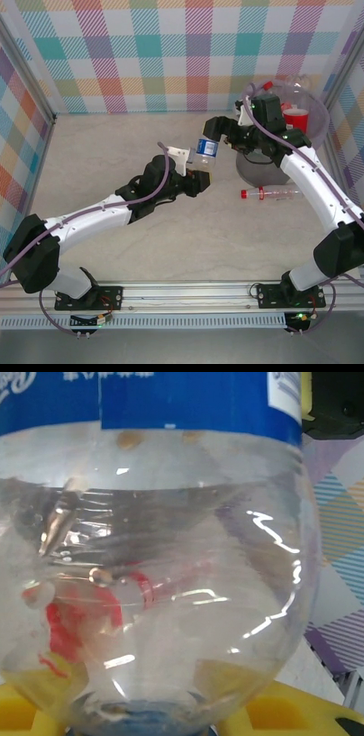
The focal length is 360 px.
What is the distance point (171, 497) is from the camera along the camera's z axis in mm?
68

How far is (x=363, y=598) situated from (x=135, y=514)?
625 millimetres

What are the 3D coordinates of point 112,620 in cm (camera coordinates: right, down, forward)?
(-1.2, 1.1, 6.0)

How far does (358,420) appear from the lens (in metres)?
0.133

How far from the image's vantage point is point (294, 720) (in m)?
0.066

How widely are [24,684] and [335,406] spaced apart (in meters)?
0.132

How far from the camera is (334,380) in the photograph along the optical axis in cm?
13.1

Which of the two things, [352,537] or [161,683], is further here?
[352,537]

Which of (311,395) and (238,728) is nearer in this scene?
(238,728)

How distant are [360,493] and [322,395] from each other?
0.495m

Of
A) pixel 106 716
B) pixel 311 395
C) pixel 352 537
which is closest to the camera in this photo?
pixel 106 716

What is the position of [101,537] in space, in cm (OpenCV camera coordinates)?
(-1.5, -0.3, 6.5)

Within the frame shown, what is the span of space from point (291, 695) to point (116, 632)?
0.038 metres

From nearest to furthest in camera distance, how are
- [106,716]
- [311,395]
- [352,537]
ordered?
1. [106,716]
2. [311,395]
3. [352,537]

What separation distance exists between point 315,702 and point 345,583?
0.598 metres

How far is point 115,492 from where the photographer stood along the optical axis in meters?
0.066

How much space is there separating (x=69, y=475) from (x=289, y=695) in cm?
6.1

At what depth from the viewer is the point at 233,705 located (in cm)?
6.2

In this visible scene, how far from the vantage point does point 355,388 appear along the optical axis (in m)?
0.133

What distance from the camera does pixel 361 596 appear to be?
24.00 inches

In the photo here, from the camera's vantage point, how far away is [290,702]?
0.231 feet

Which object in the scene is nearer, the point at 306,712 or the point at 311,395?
the point at 306,712

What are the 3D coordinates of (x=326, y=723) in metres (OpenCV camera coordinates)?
(0.025, 0.029, 0.065)
